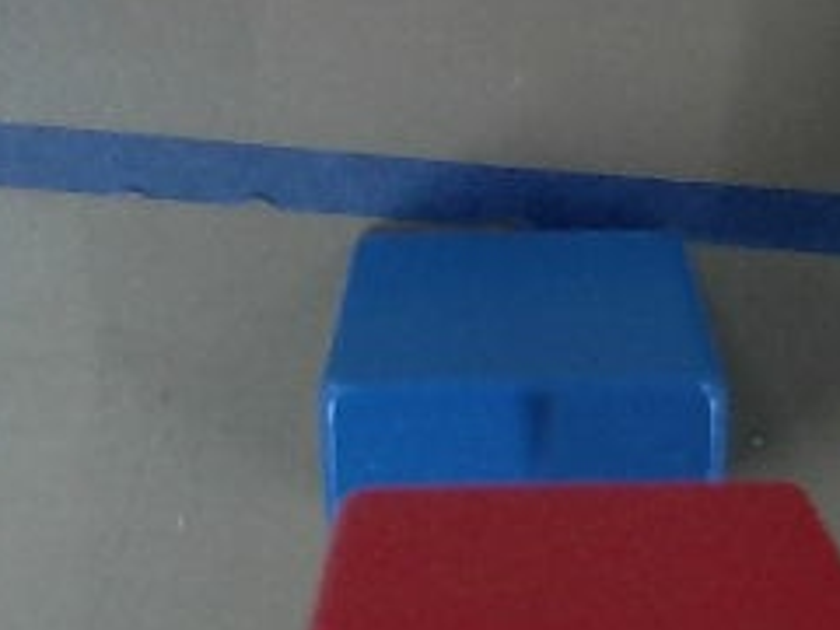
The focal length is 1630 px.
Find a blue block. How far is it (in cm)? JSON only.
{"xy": [502, 358], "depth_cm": 19.9}
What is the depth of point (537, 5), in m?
0.225
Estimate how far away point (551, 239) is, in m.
0.233
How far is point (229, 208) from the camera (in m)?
0.237
